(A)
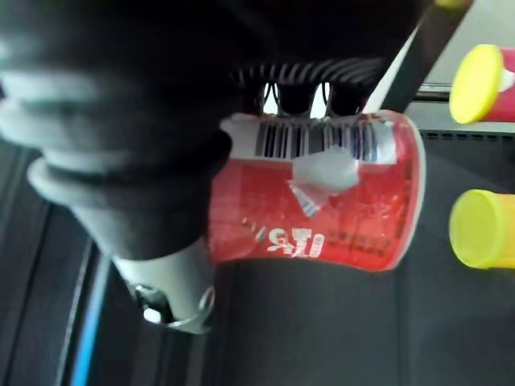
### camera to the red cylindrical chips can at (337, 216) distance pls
86 millimeters from the camera.

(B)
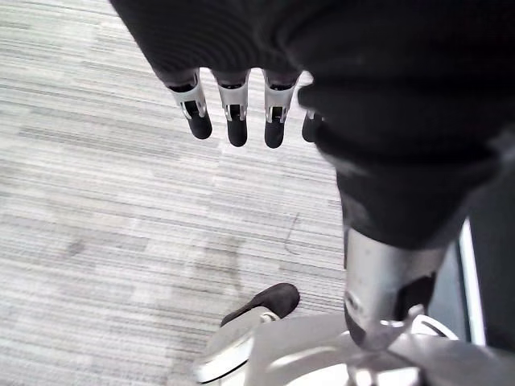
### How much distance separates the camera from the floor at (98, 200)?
I'd say 585 millimeters.

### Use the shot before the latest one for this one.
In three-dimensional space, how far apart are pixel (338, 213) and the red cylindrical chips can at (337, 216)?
Just about 1 millimeter.

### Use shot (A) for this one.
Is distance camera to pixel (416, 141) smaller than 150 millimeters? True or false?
True

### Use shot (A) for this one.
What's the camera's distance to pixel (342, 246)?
Depth: 89 millimeters.

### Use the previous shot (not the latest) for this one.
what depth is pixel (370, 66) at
Pixel (370, 66) sits about 74 millimeters away.

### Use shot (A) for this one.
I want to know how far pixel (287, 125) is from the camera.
Around 90 millimeters.

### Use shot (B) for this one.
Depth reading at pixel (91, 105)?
Estimated at 671 millimeters.

